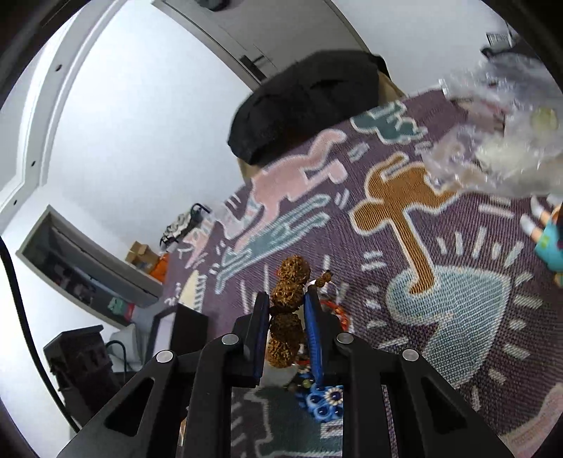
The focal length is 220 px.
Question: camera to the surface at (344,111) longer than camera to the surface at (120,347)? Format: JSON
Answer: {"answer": false}

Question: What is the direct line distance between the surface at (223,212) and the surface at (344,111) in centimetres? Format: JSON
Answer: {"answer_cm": 36.9}

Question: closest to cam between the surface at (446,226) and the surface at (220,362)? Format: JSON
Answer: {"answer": "surface at (220,362)"}

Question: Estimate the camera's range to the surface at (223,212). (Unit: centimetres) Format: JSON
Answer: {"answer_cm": 47.3}

